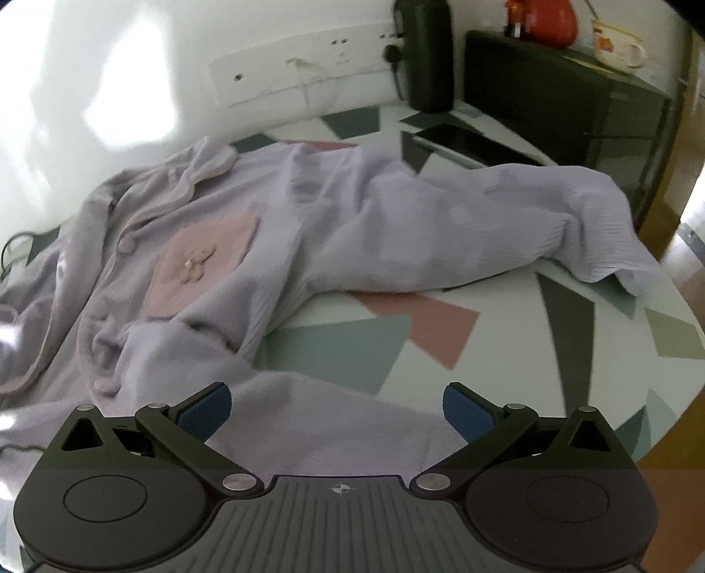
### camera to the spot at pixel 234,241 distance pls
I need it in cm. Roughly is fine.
The camera is 30 cm from the spot at pixel 234,241.

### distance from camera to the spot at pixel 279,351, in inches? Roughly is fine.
Depth: 9 in.

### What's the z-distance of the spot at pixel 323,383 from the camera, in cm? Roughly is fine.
About 20 cm from the camera.

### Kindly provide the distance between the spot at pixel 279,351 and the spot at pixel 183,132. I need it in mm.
That's roughly 464 mm.

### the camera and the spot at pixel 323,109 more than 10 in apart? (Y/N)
Y.

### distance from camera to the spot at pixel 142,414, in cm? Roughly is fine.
8 cm or so.

